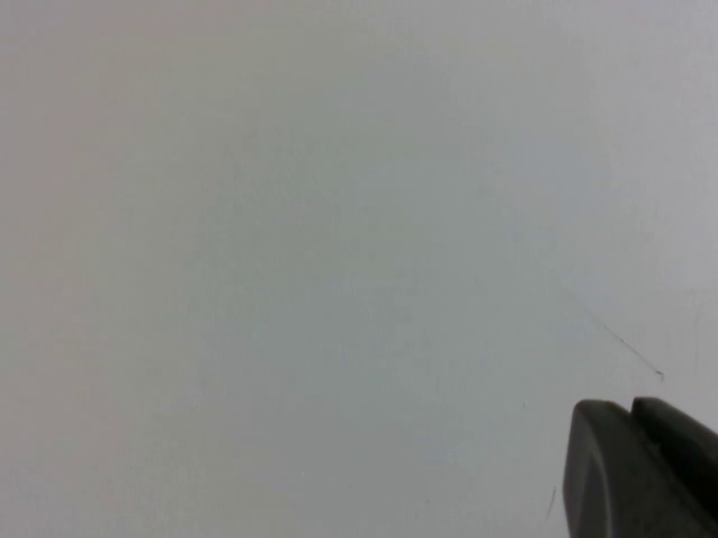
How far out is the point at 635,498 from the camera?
0.080m

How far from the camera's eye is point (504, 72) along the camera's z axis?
0.333m

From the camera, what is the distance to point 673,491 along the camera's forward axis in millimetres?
81

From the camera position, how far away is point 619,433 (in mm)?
96

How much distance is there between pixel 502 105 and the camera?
1.093 feet

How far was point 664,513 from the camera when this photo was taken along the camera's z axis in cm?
7.6

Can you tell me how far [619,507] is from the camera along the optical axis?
0.256 feet
